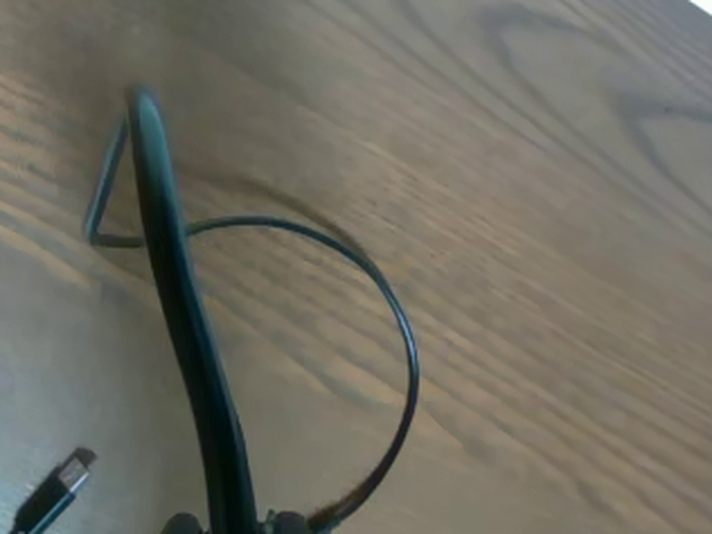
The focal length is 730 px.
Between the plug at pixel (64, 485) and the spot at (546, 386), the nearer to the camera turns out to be the plug at pixel (64, 485).
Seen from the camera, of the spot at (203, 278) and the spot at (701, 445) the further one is the spot at (701, 445).
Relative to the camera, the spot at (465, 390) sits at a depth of 0.429 m.
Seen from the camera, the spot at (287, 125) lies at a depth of 0.405 m.
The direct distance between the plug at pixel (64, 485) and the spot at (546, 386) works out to 0.280 m.
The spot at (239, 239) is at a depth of 0.382 m.
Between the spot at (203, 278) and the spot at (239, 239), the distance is 0.029 m.
